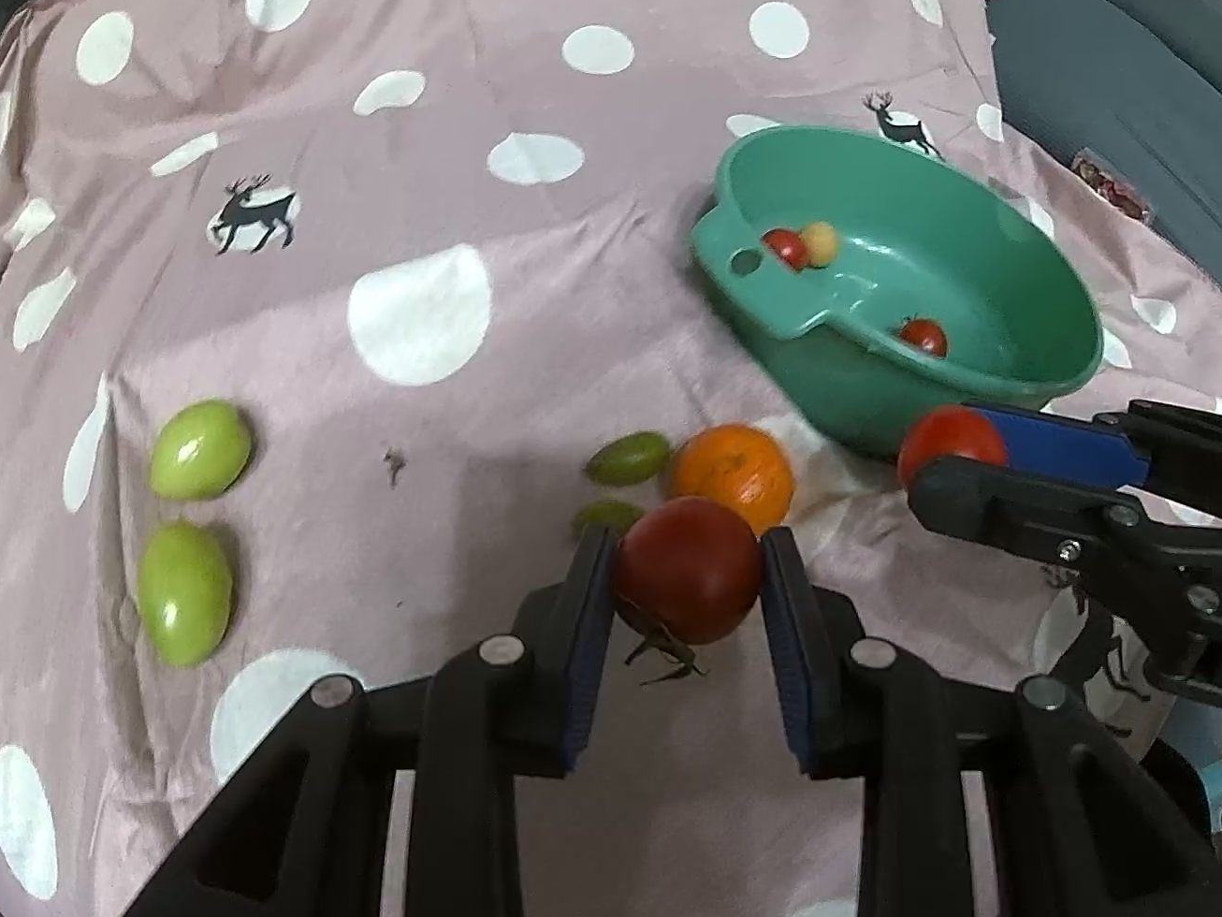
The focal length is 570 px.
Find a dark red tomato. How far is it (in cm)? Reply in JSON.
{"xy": [684, 584], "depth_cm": 10.2}
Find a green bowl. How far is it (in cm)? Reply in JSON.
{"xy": [843, 401], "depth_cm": 22.1}
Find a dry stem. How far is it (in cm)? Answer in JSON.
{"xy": [394, 464], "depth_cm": 20.5}
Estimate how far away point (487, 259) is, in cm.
24.9
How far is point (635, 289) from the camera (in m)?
0.258
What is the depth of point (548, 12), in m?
0.452
